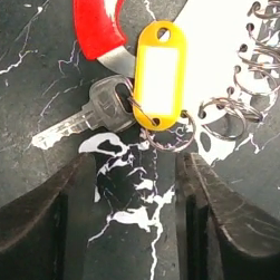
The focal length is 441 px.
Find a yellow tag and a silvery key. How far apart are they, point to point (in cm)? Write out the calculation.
Yellow tag: pixel (158, 75), depth ≈ 19.1 cm
Silvery key: pixel (79, 123), depth ≈ 20.2 cm
Difference across the image ≈ 4.2 cm
Depth difference = 20.2 - 19.1 = 1.1 cm
Distance = √(difference across the image² + depth difference²) = √(4.2² + 1.1²) = 4.3 cm
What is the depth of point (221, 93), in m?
0.206
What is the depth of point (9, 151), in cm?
20.1
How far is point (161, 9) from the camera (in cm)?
19.8
